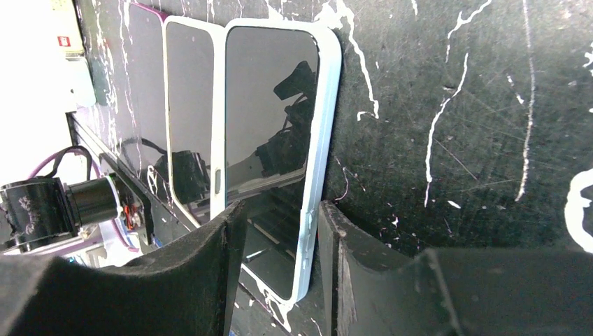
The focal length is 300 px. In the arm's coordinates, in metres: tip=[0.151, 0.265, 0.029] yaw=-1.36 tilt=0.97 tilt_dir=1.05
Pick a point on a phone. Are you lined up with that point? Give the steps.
Phone: pixel (282, 54)
Going straight down, the gripper lands at: (294, 202)
Error right in the image ≈ -0.004 m
Error up in the image ≈ 0.070 m
Image right, in the arm's axes = (cos(yaw), sin(yaw)) = (cos(-1.36), sin(-1.36)) = (0.209, -0.978)
Image up, in the arm's axes = (-sin(yaw), cos(yaw)) = (0.978, 0.209)
Move = error right × image right + error up × image up = -0.004 × (0.209, -0.978) + 0.070 × (0.978, 0.209) = (0.068, 0.019) m
Goal = tip + move = (0.151, 0.265) + (0.068, 0.019) = (0.219, 0.284) m
Distance to move = √(0.068² + 0.019²) = 0.071 m
Lined up (within 0.02 m)? 0.071 ≥ 0.02, so no
